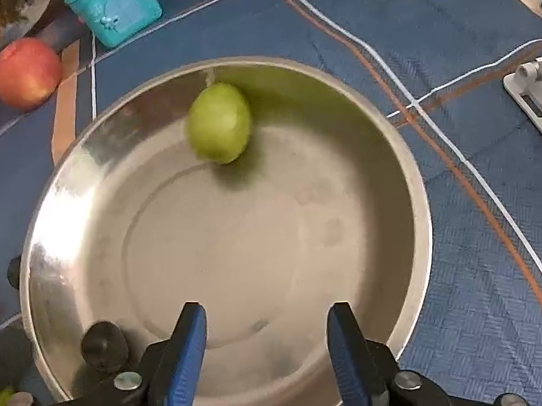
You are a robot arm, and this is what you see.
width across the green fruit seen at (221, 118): 0.039 meters
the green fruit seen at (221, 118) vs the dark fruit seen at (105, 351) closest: the dark fruit
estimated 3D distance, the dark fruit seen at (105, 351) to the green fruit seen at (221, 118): 0.147 meters
